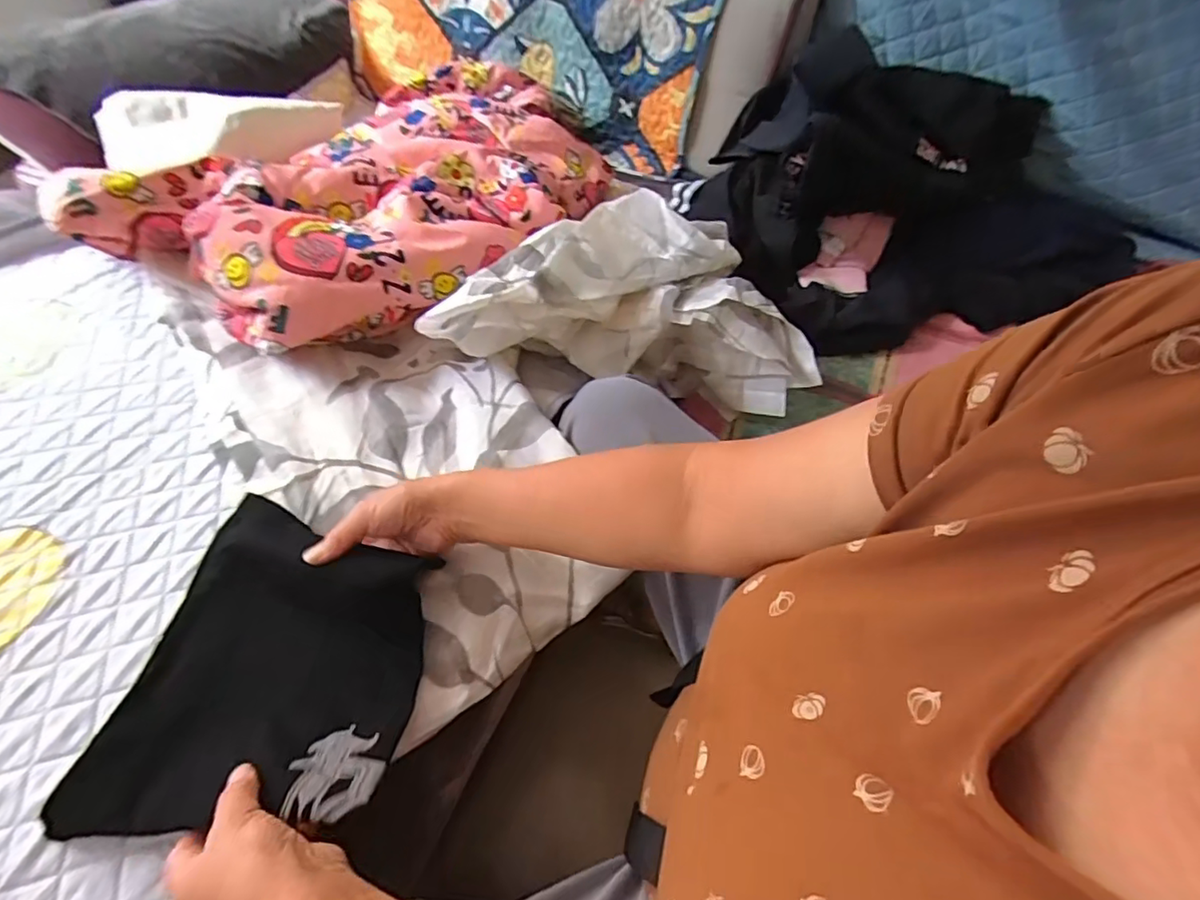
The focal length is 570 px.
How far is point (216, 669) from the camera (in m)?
0.43
